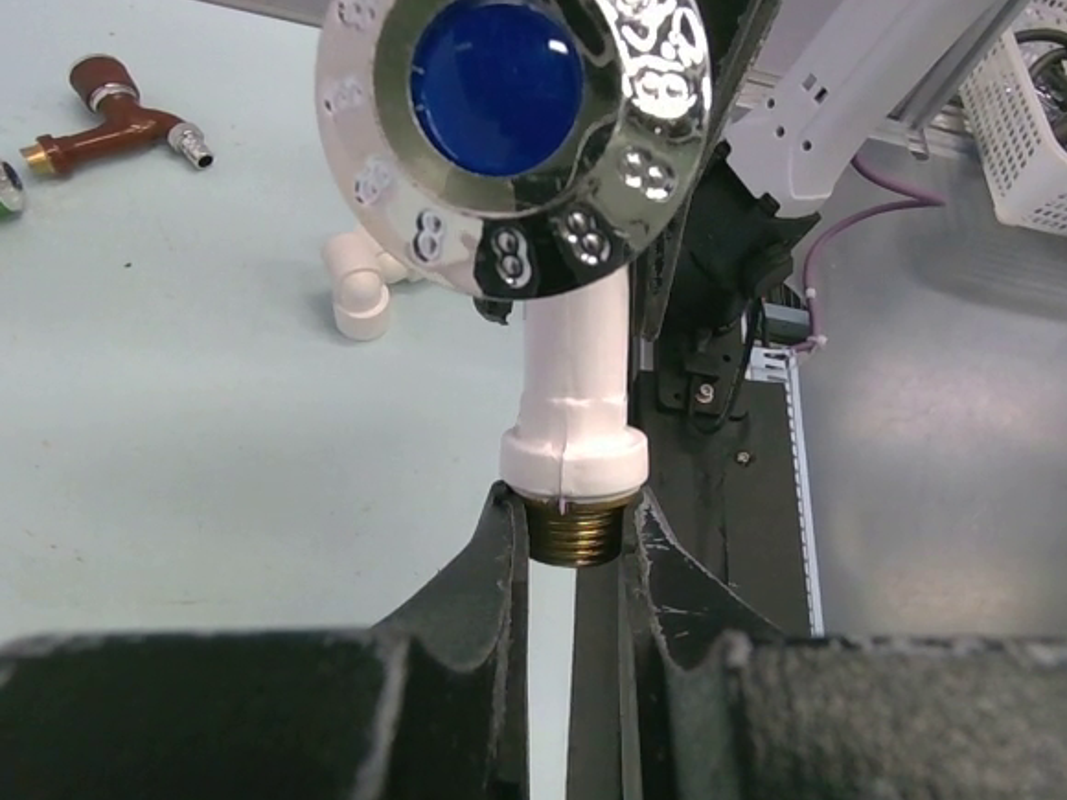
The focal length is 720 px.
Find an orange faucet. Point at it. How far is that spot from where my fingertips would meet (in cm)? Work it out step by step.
Where the fingertips would meet: at (586, 499), depth ≈ 14.9 cm
Orange faucet: at (100, 78), depth ≈ 50.6 cm
Ahead = object depth - fingertip depth = 50.6 - 14.9 = 35.7 cm
Right of the fingertips ≈ -35.0 cm
Down from the fingertips ≈ -25.7 cm
Total distance = sqrt(ahead^2 + right^2 + down^2) = sqrt(35.7^2 + (-35.0)^2 + (-25.7)^2) = 56.2 cm
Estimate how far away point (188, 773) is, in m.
0.030
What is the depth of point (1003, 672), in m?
0.033
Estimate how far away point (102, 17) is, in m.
0.571
